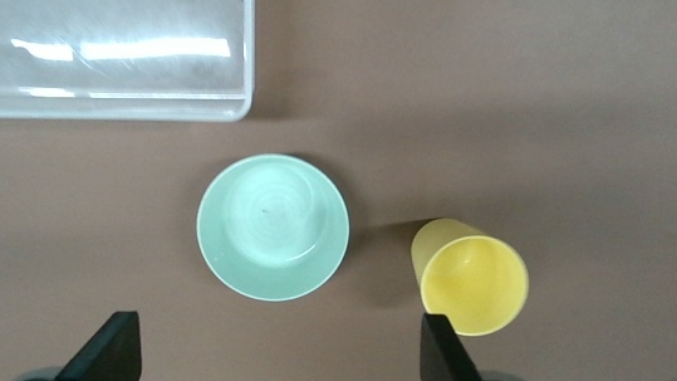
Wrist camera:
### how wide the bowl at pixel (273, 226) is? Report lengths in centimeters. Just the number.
12.7

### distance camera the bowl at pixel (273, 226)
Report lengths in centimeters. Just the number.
42.6

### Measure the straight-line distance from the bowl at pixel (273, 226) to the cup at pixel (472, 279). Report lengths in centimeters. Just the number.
17.6

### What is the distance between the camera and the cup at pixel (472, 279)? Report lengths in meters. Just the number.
0.412

